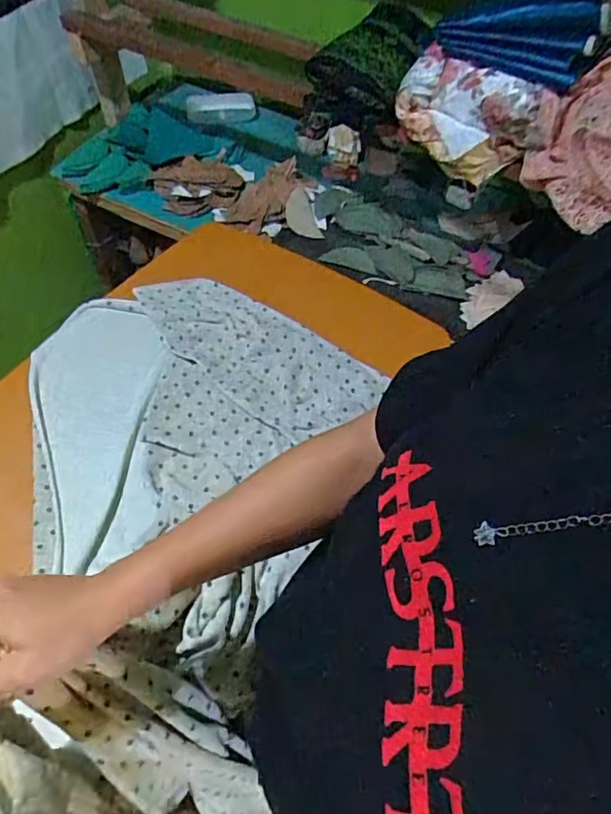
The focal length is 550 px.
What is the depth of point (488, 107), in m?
0.749
